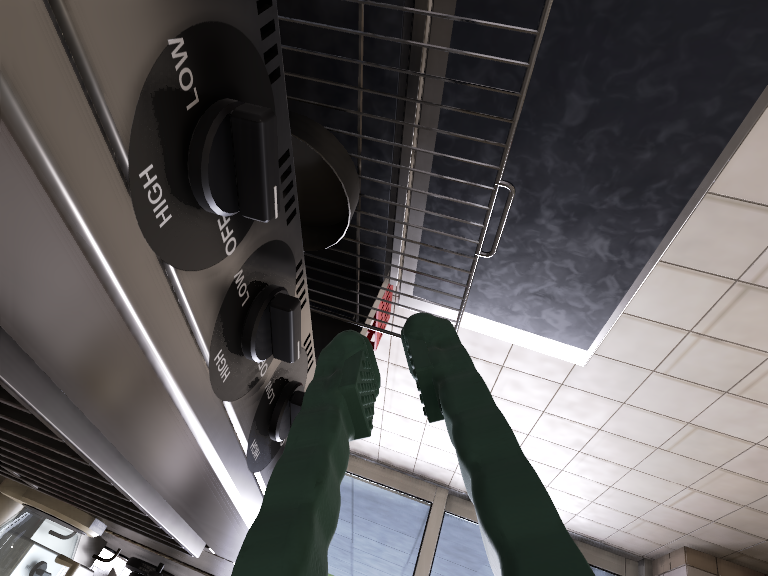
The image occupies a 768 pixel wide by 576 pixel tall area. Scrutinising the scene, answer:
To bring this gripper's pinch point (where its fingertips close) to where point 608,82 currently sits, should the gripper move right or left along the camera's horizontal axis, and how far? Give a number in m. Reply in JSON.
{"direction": "right", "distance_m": 0.256}

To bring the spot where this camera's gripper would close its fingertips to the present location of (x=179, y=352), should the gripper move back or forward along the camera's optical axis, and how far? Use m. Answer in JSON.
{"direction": "forward", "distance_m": 0.069}

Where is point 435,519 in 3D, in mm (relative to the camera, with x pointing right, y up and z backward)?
(265, -1193, -2422)

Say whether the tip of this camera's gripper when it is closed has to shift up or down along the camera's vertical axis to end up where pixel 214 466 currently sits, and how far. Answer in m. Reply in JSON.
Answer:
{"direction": "down", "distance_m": 0.100}

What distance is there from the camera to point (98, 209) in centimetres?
16.6

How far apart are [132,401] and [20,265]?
0.114 meters

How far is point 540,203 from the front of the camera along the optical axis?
0.683 metres

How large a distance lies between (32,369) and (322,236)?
439 millimetres

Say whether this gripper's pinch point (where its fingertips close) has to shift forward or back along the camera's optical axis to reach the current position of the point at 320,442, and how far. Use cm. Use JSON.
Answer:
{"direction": "back", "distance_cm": 5.8}

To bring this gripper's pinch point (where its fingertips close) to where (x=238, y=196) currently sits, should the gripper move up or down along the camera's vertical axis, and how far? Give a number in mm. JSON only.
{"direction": "up", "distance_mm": 69}

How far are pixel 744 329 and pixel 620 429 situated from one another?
61.6 cm

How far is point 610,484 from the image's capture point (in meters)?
1.939

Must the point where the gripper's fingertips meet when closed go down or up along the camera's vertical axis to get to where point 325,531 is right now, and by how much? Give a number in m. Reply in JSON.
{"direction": "down", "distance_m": 0.025}

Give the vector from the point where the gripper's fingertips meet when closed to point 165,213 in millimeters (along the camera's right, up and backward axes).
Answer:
(-95, 57, -28)

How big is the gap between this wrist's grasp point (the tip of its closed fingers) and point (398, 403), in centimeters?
192.6

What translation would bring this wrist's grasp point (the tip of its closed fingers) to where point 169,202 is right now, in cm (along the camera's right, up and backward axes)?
(-9.4, 6.1, -2.9)

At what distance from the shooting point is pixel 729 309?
1.147 meters

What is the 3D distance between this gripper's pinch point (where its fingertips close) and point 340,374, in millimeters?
32

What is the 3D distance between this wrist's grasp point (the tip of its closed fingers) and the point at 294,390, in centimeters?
25.7

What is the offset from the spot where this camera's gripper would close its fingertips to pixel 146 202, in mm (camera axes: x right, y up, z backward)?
(-97, 59, -16)
